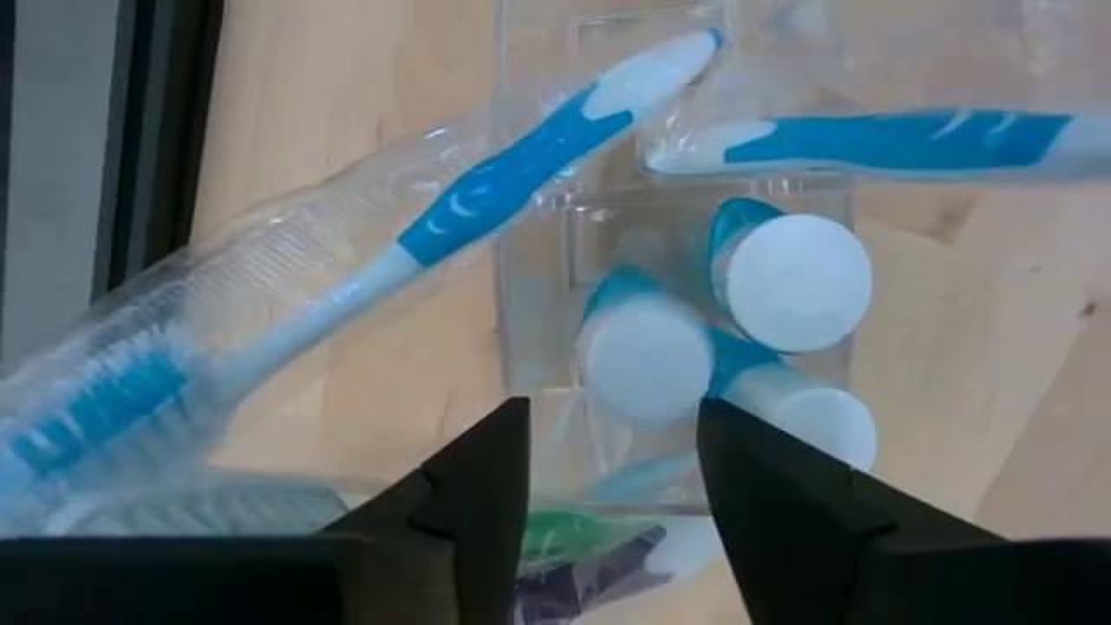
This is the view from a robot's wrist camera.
What's the camera depth reading for the white cap at (795,268)? Use a full sentence.
Measured from the camera, the white cap at (795,268) is 9.6cm away.

What would you say the width of the white cap at (795,268) is? Use a full sentence.
To fit around the white cap at (795,268), the fingers should spread 2.5cm.

